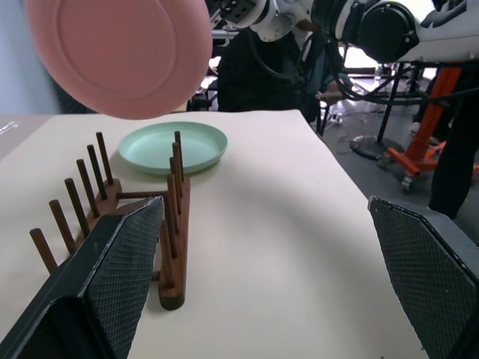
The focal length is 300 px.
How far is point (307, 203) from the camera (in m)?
0.426
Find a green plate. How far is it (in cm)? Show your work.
Pixel: (145, 149)
Edge pixels: (119, 151), (227, 145)
Size in pixels = sqrt((227 - 119)^2 + (151 - 145)^2) = 108 px
Real size: about 18.7 cm
Depth = focal length * real size / size in pixels = 300 * 18.7 / 108 = 51.9 cm
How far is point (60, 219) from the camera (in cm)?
26.6
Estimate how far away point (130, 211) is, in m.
0.080
